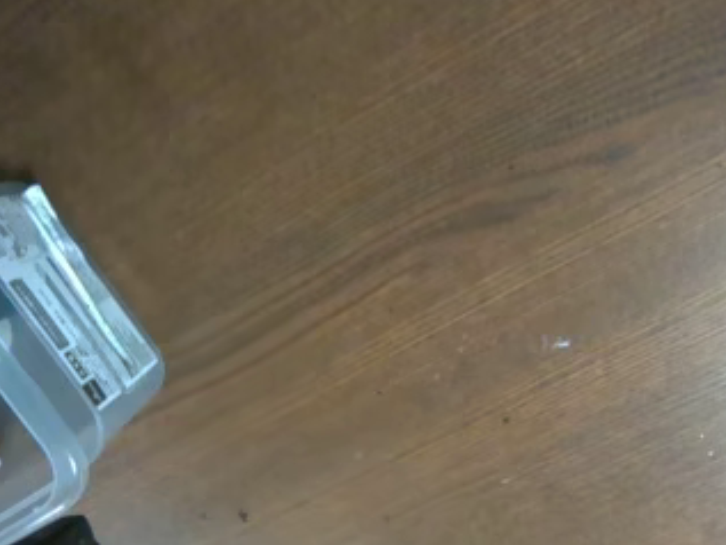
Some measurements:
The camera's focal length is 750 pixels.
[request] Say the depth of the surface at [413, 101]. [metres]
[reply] Close to 0.309 metres.
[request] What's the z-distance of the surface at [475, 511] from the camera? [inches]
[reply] It's 13.8 inches away.
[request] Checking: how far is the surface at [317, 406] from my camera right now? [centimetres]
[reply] Approximately 35.2 centimetres.
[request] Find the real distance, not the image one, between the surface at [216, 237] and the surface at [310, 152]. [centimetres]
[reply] Estimated: 5.8 centimetres.
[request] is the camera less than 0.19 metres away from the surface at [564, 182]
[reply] No
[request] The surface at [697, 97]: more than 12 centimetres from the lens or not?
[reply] Yes
